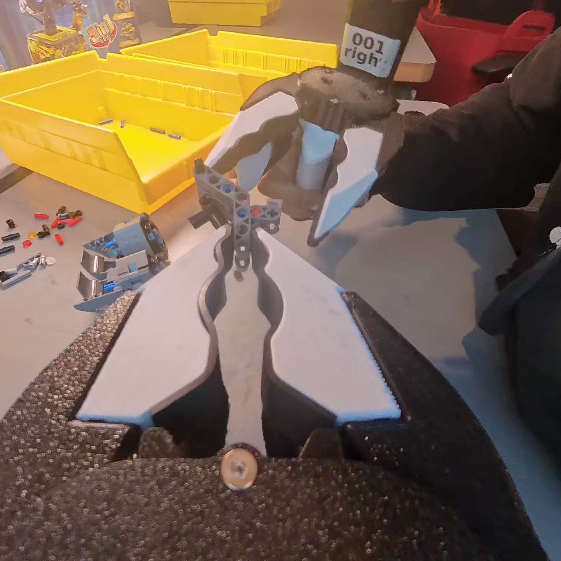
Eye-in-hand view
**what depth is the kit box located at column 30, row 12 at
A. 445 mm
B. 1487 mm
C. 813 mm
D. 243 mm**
A

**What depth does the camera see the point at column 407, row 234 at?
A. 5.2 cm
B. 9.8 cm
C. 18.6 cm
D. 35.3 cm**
D

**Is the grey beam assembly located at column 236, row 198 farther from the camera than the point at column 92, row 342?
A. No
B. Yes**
B

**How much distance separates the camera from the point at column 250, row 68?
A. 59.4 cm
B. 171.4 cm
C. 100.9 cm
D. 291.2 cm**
A

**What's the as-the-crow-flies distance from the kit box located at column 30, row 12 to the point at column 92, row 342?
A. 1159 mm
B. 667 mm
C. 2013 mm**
B

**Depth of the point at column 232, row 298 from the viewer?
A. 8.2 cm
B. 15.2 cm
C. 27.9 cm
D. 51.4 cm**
C

